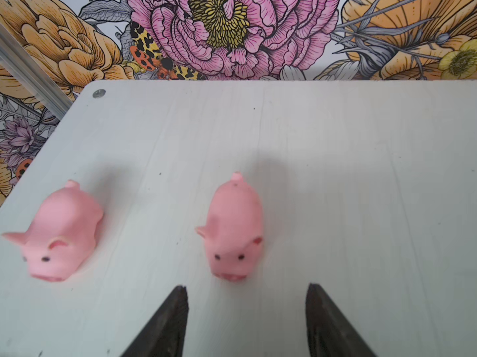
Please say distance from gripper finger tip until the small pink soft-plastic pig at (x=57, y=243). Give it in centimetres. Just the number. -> 10
